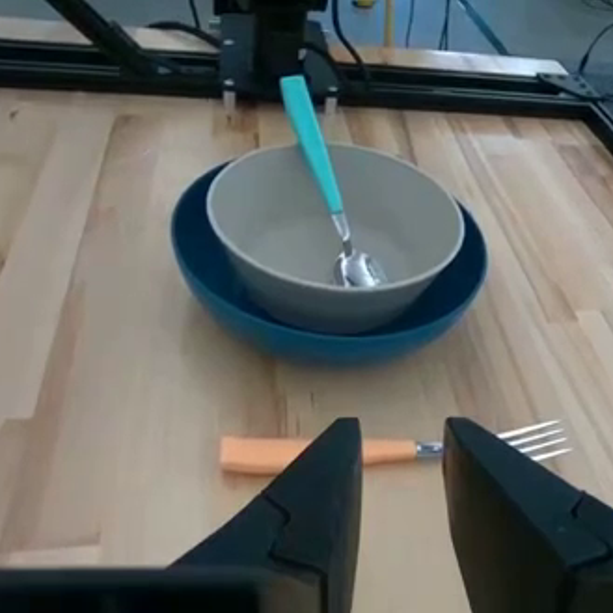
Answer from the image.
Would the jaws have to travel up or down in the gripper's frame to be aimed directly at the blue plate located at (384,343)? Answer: In the gripper frame, the vertical direction toward the blue plate located at (384,343) is down.
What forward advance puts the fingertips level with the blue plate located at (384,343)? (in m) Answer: Roughly 0.236 m.
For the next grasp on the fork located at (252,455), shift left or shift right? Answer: Easy: left.
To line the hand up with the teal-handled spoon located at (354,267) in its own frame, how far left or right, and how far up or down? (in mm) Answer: It's 12 mm to the left and 52 mm down.
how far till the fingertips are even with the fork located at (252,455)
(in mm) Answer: Roughly 192 mm.
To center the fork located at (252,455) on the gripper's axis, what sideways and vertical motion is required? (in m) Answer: To line the gripper up with the fork located at (252,455) in its own frame, it should move 0.068 m to the left and 0.120 m down.
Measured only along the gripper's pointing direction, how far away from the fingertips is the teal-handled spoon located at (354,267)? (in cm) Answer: 34.6 cm along the approach axis.
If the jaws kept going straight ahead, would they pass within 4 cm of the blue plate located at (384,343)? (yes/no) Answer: no
